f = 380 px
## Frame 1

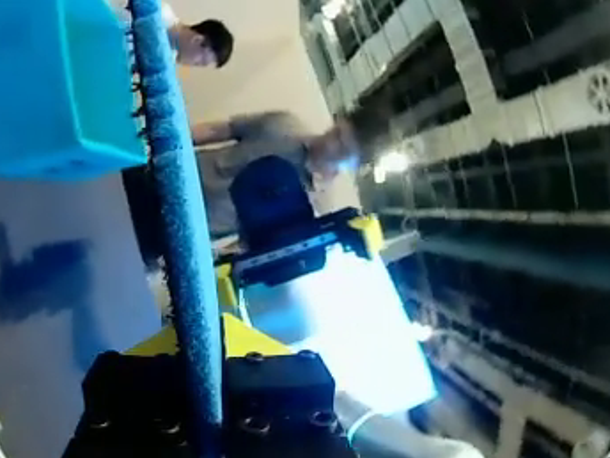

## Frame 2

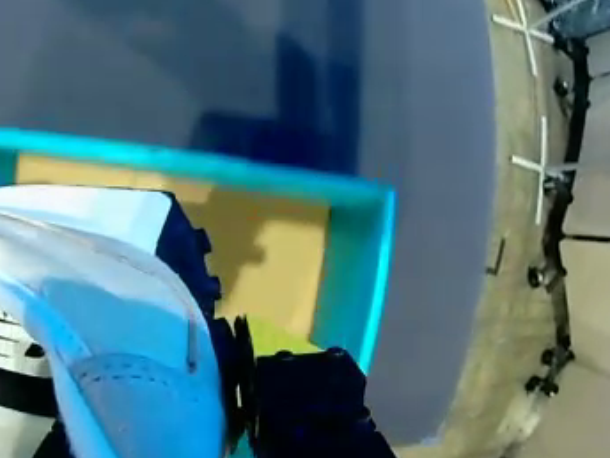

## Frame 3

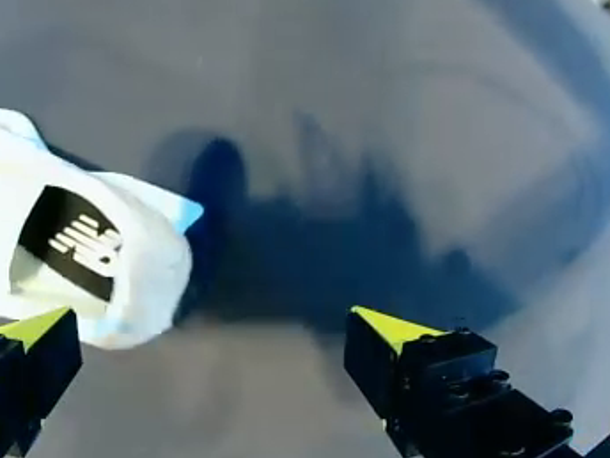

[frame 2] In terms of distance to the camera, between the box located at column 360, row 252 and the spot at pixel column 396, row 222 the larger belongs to the spot at pixel column 396, row 222.
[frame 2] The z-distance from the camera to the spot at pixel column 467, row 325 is 0.5 meters.
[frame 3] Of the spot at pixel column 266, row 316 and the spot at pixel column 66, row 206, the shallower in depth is the spot at pixel column 66, row 206.
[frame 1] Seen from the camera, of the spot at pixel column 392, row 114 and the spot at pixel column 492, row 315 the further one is the spot at pixel column 392, row 114.
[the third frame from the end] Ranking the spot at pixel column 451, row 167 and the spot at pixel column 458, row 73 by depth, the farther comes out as the spot at pixel column 451, row 167.
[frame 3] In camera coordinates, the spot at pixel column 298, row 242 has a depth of 0.3 meters.
